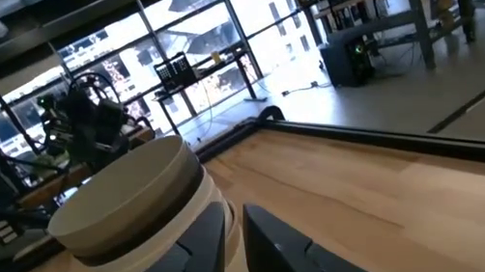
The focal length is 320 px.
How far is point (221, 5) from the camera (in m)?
4.280
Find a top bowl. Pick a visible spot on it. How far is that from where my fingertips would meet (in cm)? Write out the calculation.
Where the fingertips would meet: pixel (241, 216), depth ≈ 10.9 cm
Top bowl: pixel (97, 231), depth ≈ 23.8 cm
Forward = object depth - fingertip depth = 23.8 - 10.9 = 12.9 cm
Right of the fingertips ≈ -9.7 cm
Down from the fingertips ≈ 3.4 cm
Total distance = sqrt(forward^2 + right^2 + down^2) = sqrt(12.9^2 + (-9.7)^2 + 3.4^2) = 16.5 cm
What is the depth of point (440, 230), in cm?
29.9
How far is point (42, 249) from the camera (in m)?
0.741
